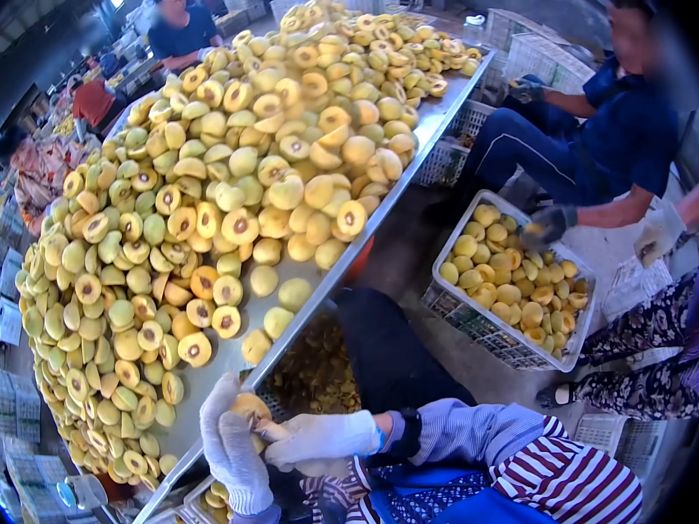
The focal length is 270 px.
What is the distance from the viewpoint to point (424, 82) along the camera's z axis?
2.282ft

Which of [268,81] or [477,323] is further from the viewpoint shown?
[477,323]

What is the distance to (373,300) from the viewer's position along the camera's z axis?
1.563 feet

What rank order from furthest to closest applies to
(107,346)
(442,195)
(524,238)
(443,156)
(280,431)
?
(442,195), (443,156), (524,238), (107,346), (280,431)

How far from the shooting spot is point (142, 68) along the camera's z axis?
1966mm

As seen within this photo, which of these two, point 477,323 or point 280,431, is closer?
point 280,431

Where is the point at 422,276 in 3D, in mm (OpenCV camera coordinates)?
(257, 52, 921)

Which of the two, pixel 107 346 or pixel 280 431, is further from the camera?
pixel 107 346

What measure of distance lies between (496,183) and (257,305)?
2.592 feet

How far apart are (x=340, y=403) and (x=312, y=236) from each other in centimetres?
50.9

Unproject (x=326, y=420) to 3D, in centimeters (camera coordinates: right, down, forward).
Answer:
(-2.3, 17.6, 26.1)

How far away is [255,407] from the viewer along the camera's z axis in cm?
26.0

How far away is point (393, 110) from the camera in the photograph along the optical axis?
0.587 metres

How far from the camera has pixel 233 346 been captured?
50.4 centimetres

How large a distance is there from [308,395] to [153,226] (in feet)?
2.054

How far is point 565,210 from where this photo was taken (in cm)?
47.6

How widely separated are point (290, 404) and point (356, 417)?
1.841 feet

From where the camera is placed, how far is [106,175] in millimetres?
378

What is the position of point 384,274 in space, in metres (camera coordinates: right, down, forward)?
(0.119, 0.043, 0.908)

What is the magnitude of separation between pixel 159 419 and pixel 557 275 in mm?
1157

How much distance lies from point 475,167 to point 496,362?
0.655 meters

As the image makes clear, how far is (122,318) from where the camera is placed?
15.55 inches

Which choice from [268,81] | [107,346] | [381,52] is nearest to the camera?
[107,346]
